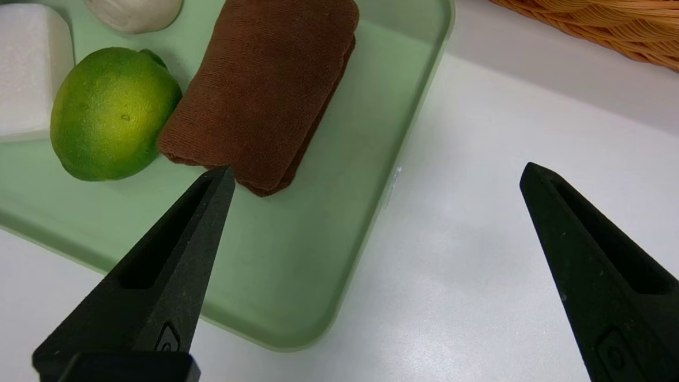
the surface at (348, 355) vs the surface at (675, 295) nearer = surface at (675, 295)
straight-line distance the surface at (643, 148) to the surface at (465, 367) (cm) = 19
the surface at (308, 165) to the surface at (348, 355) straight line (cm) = 13
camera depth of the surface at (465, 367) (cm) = 24
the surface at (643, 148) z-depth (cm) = 24
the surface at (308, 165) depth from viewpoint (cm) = 26
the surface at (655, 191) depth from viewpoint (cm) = 24
